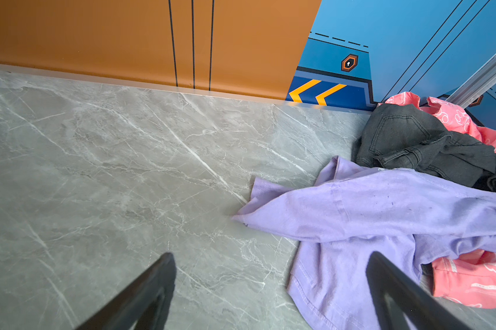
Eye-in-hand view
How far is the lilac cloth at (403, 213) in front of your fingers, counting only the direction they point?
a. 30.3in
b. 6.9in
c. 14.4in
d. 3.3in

b

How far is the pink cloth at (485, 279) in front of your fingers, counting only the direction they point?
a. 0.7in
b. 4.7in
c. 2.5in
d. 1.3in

b

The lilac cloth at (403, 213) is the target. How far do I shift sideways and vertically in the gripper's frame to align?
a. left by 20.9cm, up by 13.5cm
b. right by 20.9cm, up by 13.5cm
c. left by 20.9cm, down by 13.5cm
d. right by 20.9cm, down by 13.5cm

d

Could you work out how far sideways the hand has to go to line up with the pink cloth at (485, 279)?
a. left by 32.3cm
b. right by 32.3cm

b

